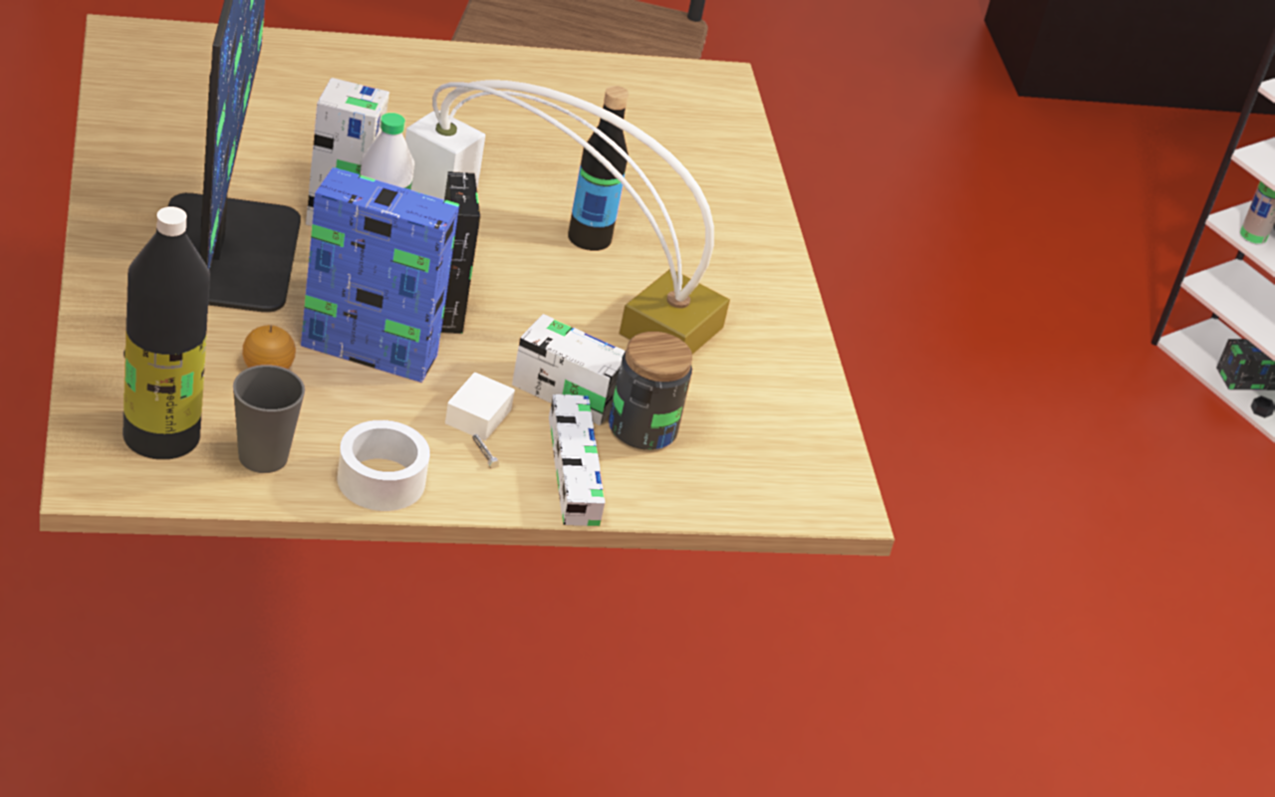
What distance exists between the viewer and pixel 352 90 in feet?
9.59

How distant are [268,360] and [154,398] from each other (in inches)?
7.70

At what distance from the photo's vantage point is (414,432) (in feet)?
8.73

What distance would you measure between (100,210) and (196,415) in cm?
46.9

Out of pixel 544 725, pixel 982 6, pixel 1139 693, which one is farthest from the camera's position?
pixel 982 6

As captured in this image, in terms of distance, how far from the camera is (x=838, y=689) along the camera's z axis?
12.198 ft

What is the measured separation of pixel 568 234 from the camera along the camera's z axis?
308.2 cm

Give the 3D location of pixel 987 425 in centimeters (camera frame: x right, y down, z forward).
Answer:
(65.1, 5.1, 430.4)

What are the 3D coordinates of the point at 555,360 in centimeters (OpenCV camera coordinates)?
(-9.9, -4.6, 277.5)

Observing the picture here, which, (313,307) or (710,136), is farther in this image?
(710,136)

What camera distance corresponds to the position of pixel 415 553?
3796mm

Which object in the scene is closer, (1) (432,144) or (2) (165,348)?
(2) (165,348)

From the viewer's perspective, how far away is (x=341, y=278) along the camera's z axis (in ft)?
8.99

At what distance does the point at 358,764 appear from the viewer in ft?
11.27

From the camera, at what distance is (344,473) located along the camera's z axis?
8.585 feet

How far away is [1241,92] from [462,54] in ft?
8.31

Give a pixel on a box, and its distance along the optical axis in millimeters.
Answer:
(576, 460), 2685 millimeters

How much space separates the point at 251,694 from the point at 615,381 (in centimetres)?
103.0
